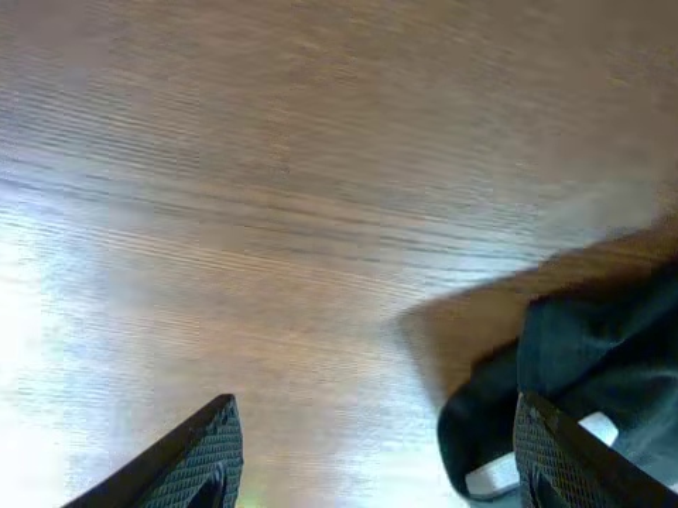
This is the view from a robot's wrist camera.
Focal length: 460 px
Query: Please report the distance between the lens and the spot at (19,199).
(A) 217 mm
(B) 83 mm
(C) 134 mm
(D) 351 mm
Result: A
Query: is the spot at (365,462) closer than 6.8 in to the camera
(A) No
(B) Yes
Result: A
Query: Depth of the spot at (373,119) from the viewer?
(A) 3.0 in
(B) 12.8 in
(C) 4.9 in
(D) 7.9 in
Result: D
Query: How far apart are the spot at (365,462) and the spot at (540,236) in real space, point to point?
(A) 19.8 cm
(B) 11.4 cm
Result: A
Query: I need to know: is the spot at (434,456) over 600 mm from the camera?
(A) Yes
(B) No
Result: B
